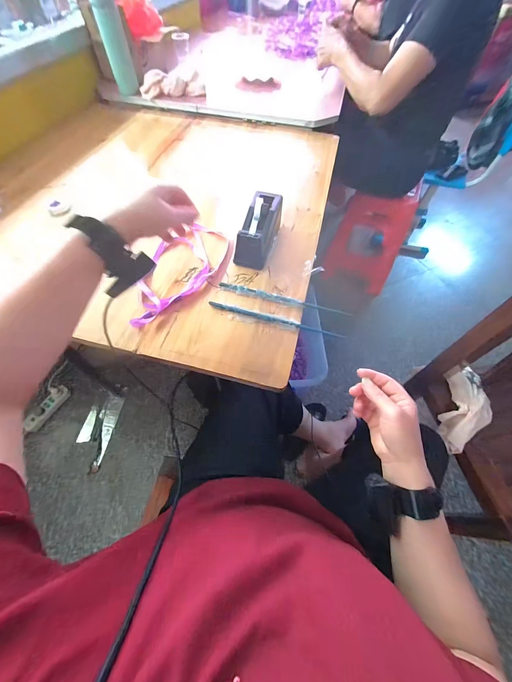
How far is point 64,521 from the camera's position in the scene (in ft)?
2.876

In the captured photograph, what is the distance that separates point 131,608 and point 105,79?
1.381m

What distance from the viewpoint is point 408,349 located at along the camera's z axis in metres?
1.272

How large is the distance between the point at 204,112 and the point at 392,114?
25.82 inches

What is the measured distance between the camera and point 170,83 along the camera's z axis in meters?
0.847

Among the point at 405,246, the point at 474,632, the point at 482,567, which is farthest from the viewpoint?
the point at 405,246

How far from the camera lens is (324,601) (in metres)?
0.215

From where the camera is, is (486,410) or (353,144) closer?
(486,410)

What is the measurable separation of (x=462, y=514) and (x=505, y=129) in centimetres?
162.2

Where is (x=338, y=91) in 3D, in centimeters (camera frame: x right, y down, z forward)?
(29.3, -88.5, 94.4)

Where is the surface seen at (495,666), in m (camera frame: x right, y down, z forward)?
(0.260, 0.352, 0.286)

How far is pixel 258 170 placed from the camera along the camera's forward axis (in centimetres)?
72.7

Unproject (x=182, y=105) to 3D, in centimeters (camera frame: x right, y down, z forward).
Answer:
(-24.2, -77.4, 87.6)

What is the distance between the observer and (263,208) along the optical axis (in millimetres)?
494

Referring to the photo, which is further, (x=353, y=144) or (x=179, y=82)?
(x=353, y=144)

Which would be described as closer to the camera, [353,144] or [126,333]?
[126,333]

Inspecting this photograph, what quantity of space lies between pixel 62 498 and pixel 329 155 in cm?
136.6

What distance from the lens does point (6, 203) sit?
62.7cm

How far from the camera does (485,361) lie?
0.713 meters

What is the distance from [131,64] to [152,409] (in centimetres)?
116.5

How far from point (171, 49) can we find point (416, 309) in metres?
1.556

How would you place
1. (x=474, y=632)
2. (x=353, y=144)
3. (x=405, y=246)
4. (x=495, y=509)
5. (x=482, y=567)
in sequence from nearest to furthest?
(x=474, y=632) → (x=495, y=509) → (x=482, y=567) → (x=353, y=144) → (x=405, y=246)

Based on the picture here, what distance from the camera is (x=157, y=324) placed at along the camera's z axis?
0.436 meters
